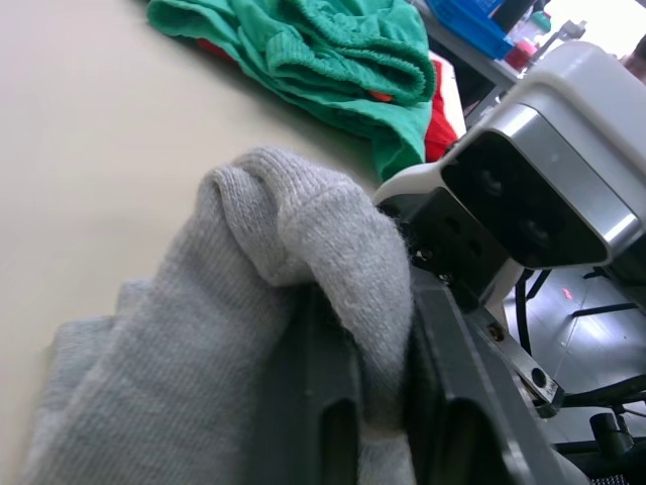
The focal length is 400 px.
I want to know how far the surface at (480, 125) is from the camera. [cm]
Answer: About 10.1cm
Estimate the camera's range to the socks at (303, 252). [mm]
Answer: About 68mm
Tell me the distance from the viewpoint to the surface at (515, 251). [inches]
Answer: About 4.7in
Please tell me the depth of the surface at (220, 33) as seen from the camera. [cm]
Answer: About 27.1cm
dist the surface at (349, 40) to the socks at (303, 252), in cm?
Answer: About 27.3cm
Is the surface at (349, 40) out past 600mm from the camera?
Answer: No
